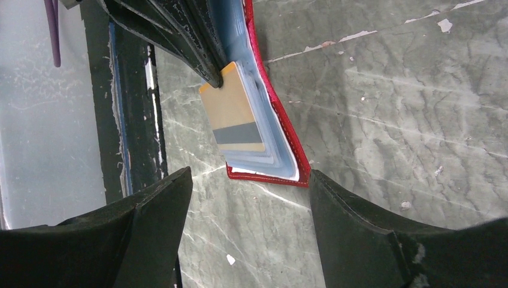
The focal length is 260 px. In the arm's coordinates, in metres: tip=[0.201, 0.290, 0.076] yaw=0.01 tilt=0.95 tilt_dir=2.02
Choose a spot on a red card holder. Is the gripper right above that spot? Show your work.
Red card holder: at (302, 162)
Spot straight below the gripper: (262, 171)
Offset right in the picture ~ 0.023 m
Offset up in the picture ~ 0.007 m
Picture right, in the arm's axes = (cos(yaw), sin(yaw)) = (cos(0.01), sin(0.01)) = (1.000, 0.010)
Picture up, in the arm's axes = (-sin(yaw), cos(yaw)) = (-0.010, 1.000)
Move = offset right * picture right + offset up * picture up = 0.023 * (1.000, 0.010) + 0.007 * (-0.010, 1.000) = (0.023, 0.007) m
New position = tip + move = (0.201, 0.290) + (0.023, 0.007) = (0.224, 0.297) m
Distance to move = sqrt(0.023**2 + 0.007**2) = 0.024 m
Lined up (within 0.02 m)? 0.024 >= 0.02, so no
